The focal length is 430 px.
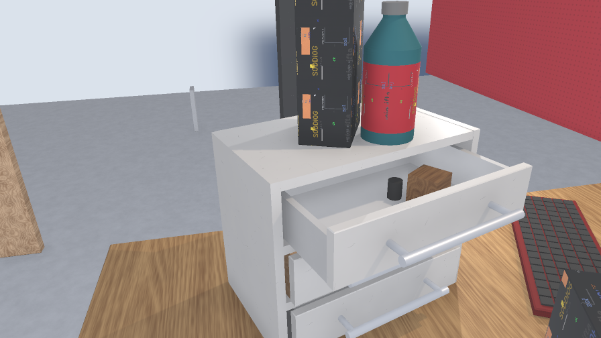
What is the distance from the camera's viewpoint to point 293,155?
0.507 meters

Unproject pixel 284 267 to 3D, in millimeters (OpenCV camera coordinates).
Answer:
(-19, 117, 512)

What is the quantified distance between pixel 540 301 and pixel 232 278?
0.448 metres

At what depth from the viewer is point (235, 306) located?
640 millimetres

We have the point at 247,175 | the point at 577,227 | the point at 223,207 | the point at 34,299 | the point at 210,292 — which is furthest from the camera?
the point at 34,299

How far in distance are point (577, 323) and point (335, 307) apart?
269mm

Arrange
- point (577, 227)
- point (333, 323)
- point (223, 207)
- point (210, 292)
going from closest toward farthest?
point (333, 323) → point (223, 207) → point (210, 292) → point (577, 227)

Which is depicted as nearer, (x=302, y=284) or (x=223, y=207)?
(x=302, y=284)

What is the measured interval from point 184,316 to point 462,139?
45.8cm

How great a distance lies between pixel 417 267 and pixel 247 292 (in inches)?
9.33

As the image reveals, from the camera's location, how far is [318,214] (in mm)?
534

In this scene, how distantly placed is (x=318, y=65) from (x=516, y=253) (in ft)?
1.655

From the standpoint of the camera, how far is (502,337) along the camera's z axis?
22.67 inches

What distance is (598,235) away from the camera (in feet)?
2.580

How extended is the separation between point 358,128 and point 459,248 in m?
0.233

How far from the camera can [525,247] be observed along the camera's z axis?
736 mm

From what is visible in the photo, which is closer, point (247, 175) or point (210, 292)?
point (247, 175)

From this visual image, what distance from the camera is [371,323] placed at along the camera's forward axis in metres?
0.535

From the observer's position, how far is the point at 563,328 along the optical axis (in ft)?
1.214

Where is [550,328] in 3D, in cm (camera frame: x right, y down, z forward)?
(23.0, 14.6, 39.9)

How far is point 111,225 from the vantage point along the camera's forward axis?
7.576 feet

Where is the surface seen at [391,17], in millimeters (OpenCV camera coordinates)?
(102, -171, 489)

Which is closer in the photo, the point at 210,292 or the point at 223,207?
the point at 223,207
